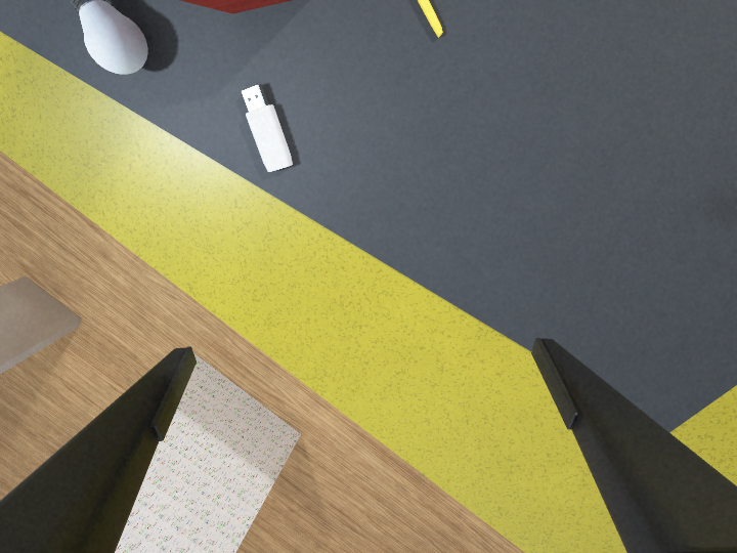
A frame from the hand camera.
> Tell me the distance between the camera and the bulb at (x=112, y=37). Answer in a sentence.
The distance between the lens and the bulb at (x=112, y=37) is 8.8 inches.
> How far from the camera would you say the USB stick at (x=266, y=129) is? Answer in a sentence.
Looking through the camera, the USB stick at (x=266, y=129) is about 9.5 inches away.
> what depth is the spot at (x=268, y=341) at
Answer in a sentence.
Seen from the camera, the spot at (x=268, y=341) lies at a depth of 12.7 inches.
